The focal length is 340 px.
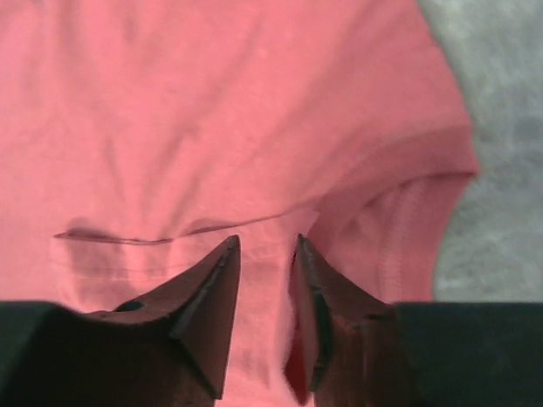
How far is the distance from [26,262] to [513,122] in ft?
0.99

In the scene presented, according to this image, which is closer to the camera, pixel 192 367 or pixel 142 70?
pixel 192 367

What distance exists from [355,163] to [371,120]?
2.1 cm

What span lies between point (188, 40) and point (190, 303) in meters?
0.14

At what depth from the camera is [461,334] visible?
0.03m

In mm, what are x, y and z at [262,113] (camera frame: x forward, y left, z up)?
(173, 5, 45)

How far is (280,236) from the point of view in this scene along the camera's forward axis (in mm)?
182

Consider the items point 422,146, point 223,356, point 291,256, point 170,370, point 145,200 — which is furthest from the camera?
point 145,200

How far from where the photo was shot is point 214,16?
169mm

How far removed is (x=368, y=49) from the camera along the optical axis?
15.2 cm

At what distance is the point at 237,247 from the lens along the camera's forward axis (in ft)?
0.50

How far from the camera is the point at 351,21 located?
0.15m

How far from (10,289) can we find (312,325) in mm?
256

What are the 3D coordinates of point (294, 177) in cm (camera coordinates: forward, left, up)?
(17.6, -1.2, 1.3)

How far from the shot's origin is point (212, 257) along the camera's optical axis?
4.72 inches

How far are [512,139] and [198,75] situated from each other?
0.500 feet

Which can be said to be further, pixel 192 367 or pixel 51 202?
pixel 51 202

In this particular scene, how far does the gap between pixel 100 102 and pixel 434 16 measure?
17.7 centimetres

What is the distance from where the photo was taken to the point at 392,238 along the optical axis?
6.66 inches

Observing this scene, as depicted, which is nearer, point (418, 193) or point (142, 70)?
point (418, 193)

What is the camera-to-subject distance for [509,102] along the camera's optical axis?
0.15 m

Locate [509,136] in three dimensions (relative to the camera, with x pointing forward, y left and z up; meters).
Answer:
(0.148, -0.106, 0.030)

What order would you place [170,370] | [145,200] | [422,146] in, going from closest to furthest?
[170,370] → [422,146] → [145,200]
